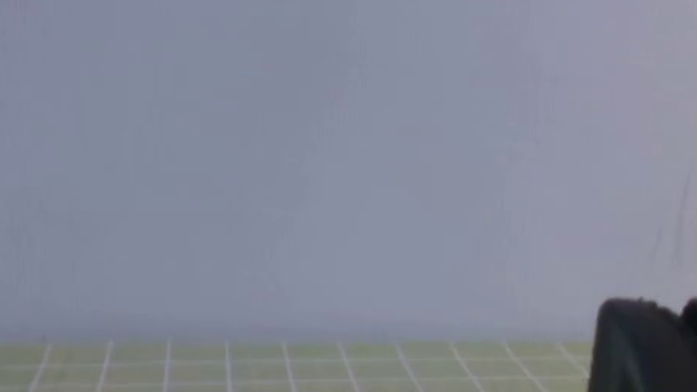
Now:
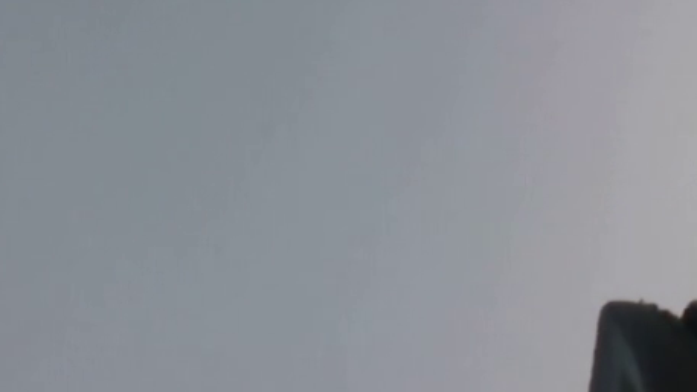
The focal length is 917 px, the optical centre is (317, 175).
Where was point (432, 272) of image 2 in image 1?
out of view
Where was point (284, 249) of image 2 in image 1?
out of view
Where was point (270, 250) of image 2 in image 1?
out of view
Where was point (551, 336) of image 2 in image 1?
out of view
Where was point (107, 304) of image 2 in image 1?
out of view
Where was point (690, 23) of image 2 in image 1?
out of view
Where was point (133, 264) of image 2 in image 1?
out of view
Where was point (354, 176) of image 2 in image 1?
out of view
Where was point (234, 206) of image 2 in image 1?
out of view
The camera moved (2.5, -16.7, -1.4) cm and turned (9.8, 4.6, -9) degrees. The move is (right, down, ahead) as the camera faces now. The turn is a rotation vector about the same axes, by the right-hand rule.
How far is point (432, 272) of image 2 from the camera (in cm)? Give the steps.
In image 1: out of view, so can't triangulate
Depth by eye ≈ 76.2 cm
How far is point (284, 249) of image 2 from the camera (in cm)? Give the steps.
In image 1: out of view, so can't triangulate
Depth by eye ≈ 73.9 cm
